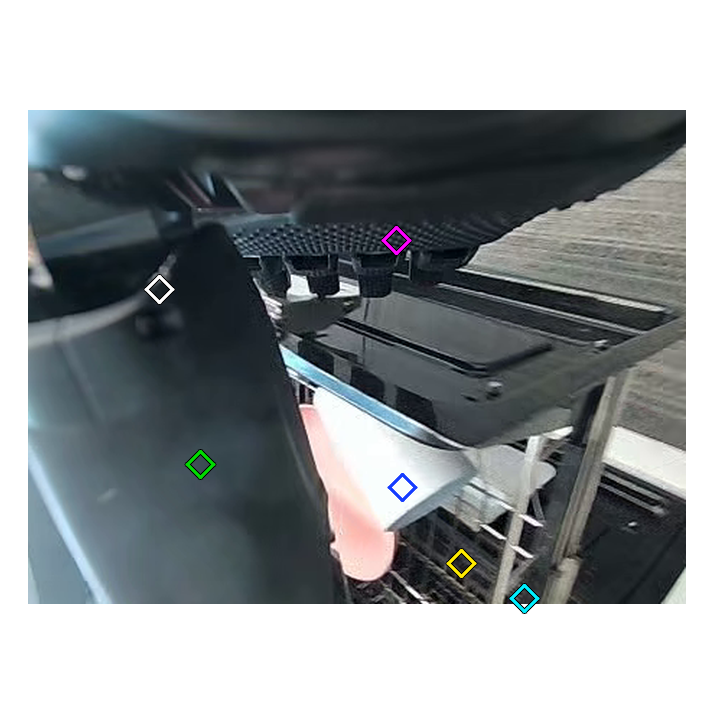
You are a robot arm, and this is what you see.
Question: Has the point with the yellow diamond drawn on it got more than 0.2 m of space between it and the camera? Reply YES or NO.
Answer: YES

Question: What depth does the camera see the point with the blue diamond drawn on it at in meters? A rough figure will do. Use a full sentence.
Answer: Along the camera's viewing axis, the point with the blue diamond drawn on it is 0.28 m out.

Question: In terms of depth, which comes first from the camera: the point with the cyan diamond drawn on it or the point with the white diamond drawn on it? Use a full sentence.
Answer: Of the point with the white diamond drawn on it and the point with the cyan diamond drawn on it, the one nearer the lens is the point with the white diamond drawn on it.

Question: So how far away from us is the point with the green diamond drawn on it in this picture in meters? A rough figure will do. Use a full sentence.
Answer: The camera sees the point with the green diamond drawn on it at a depth of 0.05 m.

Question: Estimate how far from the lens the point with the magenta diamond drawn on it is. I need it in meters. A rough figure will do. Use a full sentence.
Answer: Seen from the camera, the point with the magenta diamond drawn on it lies at a depth of 0.07 m.

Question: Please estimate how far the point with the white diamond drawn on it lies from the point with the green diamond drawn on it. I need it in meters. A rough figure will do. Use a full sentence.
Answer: The straight-line distance between the point with the white diamond drawn on it and the point with the green diamond drawn on it is 0.02 m.

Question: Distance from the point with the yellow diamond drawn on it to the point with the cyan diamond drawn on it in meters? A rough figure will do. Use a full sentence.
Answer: The Euclidean distance from the point with the cyan diamond drawn on it to the point with the yellow diamond drawn on it measures 0.13 m.

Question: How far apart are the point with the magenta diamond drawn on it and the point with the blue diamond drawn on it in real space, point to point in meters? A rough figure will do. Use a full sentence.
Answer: Measured in 3D, the distance from the point with the magenta diamond drawn on it to the point with the blue diamond drawn on it is 0.23 m.

